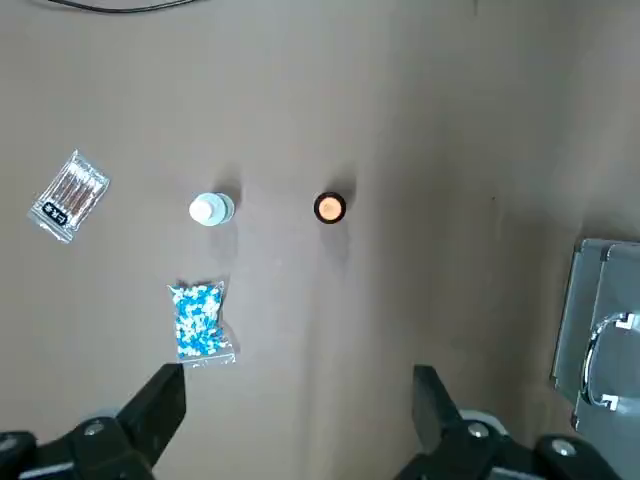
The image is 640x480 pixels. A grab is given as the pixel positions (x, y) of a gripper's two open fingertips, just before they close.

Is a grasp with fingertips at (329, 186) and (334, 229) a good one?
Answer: Yes

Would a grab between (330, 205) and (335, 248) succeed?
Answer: No

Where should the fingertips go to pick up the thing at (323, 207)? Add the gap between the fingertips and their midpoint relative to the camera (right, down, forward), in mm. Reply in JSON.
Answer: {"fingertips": [[317, 192], [342, 224]], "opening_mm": 56, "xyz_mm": [12, -51, 534]}

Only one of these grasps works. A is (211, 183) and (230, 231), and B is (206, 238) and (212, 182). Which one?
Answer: B

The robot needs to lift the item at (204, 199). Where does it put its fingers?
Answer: [[205, 181], [214, 237]]

